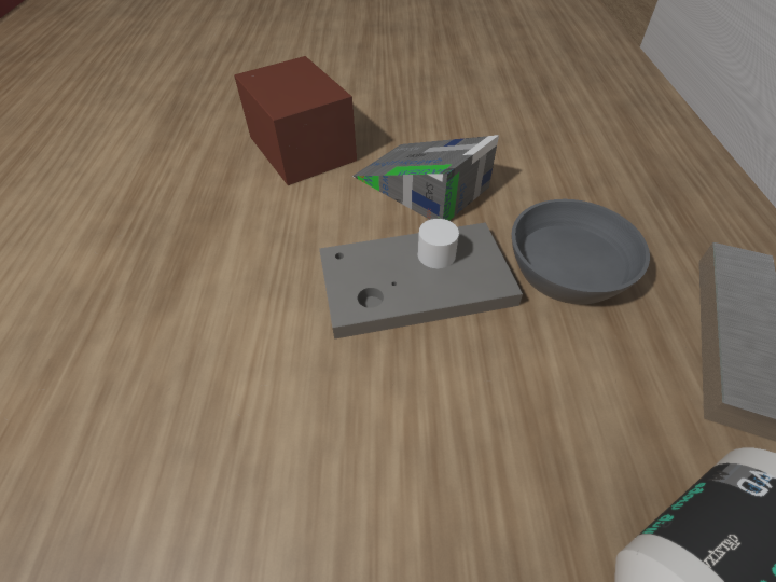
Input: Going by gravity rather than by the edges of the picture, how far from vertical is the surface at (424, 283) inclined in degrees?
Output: 90
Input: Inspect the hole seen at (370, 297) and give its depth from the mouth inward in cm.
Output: 1.1
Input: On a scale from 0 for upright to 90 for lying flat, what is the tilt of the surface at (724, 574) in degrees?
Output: 85
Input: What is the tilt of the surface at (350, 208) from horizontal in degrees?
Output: 0
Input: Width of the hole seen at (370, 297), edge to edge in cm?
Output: 2.0
